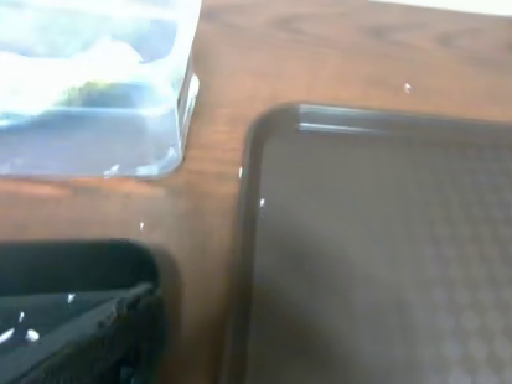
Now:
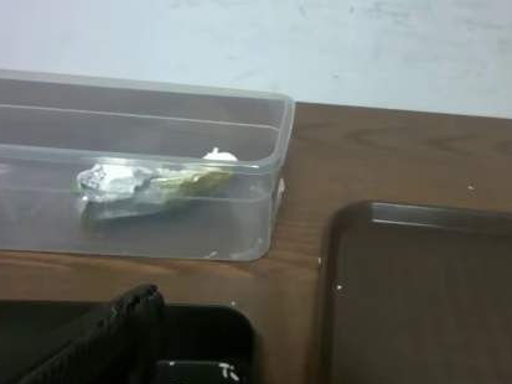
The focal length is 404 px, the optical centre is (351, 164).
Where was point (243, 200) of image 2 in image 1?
[142, 108]
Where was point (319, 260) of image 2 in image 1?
[240, 171]
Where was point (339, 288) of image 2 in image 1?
[262, 203]
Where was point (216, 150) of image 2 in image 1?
[108, 38]
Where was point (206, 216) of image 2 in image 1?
[96, 128]
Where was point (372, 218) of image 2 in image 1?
[299, 123]
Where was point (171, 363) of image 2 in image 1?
[71, 296]
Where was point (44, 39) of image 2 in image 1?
out of view
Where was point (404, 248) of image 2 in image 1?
[334, 155]
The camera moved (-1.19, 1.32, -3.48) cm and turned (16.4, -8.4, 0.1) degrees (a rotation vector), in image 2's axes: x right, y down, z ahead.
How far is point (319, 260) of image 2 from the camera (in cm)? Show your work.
Match in image 1: (240, 171)
Lens distortion: small
With the camera's turn undone = (240, 171) rotated by (-16.4, 8.4, -0.1) degrees = (298, 289)
Shift in y = 289 - 260 = 29 px
Pixels from centre = 289 - 164 = 125 px
Depth = (focal length * move down - pixels from centre * move ahead) / shift = (404 * 1.32 - 125 * (-3.48)) / 29 = (533.28 - (-435)) / 29 = 968.28 / 29 = 33.4 cm
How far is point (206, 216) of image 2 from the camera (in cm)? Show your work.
Match in image 1: (96, 128)
Lens distortion: small
With the camera's turn undone = (96, 128) rotated by (-16.4, 8.4, -0.1) degrees = (169, 244)
Shift in x = 169 - 206 = -37 px
Pixels from centre = 169 - 351 = -182 px
Depth = (focal length * move right - pixels from centre * move ahead) / shift = (404 * (-1.19) - (-182) * (-3.48)) / (-37) = (-480.76 - 633.36) / (-37) = -1114.12 / (-37) = 30.1 cm
